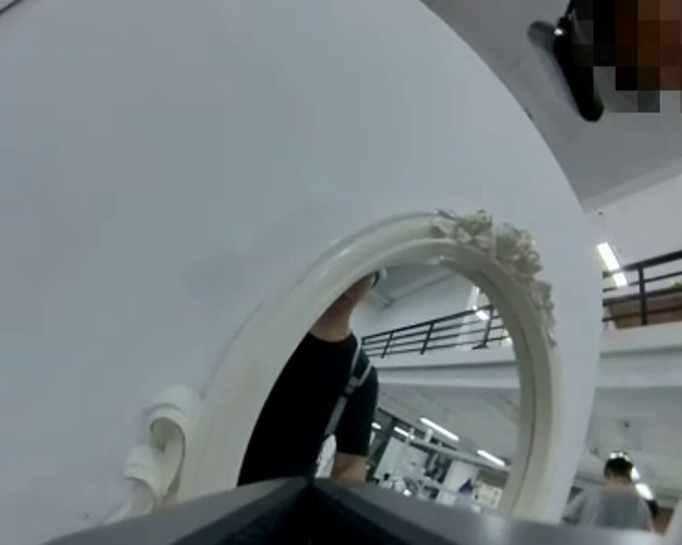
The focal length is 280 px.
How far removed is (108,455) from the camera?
164 millimetres

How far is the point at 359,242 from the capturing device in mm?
303

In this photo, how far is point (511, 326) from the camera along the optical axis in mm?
436

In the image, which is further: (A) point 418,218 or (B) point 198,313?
(A) point 418,218

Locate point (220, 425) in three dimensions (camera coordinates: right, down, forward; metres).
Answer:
(-0.100, 0.126, 0.194)

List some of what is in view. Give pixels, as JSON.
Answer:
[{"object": "mirror", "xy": [442, 405]}]

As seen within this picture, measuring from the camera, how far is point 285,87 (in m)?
0.368

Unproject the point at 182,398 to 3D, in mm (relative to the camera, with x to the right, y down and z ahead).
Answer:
(-137, 105, 198)

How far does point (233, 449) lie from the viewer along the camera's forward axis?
0.193 meters

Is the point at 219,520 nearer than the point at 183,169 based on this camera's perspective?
Yes

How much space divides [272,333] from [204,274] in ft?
0.290

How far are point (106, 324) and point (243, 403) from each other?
14.9 cm

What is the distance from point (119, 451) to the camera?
0.171 meters

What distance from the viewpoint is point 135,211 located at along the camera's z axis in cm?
23.9

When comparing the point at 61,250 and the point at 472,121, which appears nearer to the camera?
the point at 61,250

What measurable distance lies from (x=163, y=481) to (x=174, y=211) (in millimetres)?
256

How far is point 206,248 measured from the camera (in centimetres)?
25.6

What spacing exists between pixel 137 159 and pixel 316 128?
217 mm
